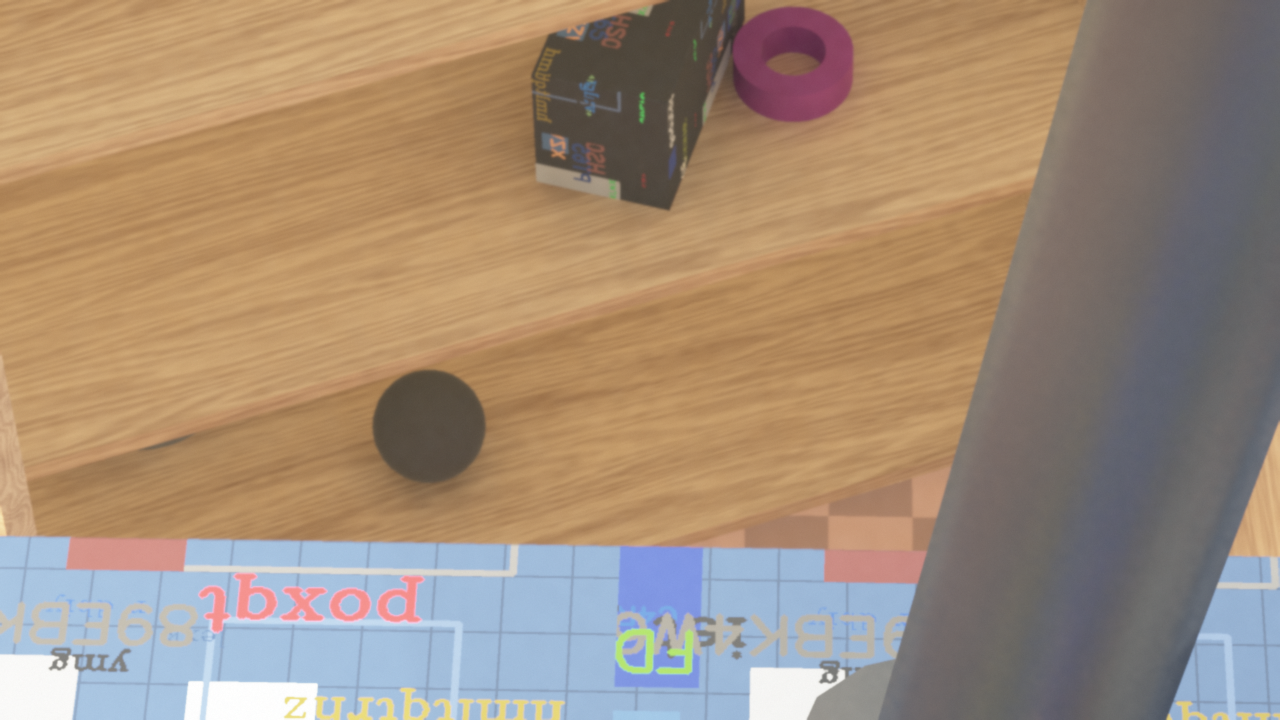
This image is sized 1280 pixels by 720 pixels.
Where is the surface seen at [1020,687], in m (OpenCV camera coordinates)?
(0.081, 0.070, 1.002)

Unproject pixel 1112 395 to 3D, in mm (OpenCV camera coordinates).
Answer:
(93, 7, 922)

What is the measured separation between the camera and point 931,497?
240.4cm

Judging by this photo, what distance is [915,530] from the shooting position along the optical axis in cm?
239.2

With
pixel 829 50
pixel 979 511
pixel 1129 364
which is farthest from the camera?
pixel 829 50

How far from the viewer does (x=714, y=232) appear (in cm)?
223.6

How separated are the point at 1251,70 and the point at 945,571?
0.624 feet

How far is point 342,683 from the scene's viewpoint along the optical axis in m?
1.338

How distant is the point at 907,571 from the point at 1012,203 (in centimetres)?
116.8

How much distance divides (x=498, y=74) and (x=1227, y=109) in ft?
4.799

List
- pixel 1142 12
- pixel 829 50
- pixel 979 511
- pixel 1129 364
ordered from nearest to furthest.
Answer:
pixel 1142 12
pixel 1129 364
pixel 979 511
pixel 829 50

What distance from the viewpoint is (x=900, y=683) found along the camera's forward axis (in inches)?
41.19

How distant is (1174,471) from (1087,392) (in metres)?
0.027

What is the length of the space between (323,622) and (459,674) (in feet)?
0.144

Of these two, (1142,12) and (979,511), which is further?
(979,511)

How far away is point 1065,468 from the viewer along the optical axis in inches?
37.19

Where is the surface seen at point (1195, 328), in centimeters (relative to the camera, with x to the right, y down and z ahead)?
(10.7, -0.6, 90.1)

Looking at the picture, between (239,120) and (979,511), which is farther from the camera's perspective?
(239,120)

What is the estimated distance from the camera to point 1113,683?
0.999m

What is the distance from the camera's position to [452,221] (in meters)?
2.243

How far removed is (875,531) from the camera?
2.392 metres

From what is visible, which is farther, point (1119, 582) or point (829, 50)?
point (829, 50)

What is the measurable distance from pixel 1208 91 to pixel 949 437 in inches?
61.75
